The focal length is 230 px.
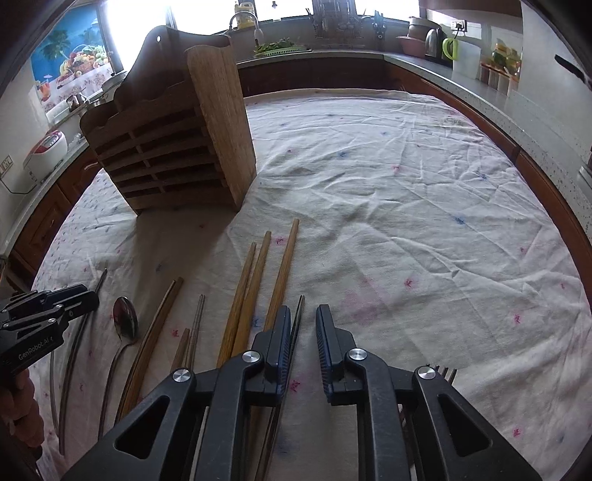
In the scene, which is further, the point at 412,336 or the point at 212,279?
the point at 212,279

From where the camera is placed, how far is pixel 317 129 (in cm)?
26.4

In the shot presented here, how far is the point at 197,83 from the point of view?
0.325ft

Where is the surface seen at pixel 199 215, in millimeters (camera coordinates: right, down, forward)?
(-91, -34, 189)

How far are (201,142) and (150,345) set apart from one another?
0.14 meters

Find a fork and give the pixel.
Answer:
[446,371]

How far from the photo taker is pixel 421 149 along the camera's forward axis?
22.0cm

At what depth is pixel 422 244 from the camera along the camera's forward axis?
0.15 m

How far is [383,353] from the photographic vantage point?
0.11 metres

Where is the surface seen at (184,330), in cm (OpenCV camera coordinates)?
(-7.5, 4.9, 12.7)

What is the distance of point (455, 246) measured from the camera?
0.461 ft

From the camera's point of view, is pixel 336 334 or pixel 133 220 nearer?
pixel 336 334

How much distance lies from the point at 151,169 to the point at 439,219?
0.797ft

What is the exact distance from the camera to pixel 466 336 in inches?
4.09

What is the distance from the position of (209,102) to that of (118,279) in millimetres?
166

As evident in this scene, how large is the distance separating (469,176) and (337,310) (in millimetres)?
208

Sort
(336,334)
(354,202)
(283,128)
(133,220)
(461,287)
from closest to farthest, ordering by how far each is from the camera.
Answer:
(336,334), (461,287), (354,202), (133,220), (283,128)

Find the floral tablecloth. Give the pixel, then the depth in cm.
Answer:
(389, 207), 17.0 cm

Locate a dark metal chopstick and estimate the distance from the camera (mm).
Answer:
(297, 313), 129 mm

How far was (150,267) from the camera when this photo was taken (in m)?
0.16
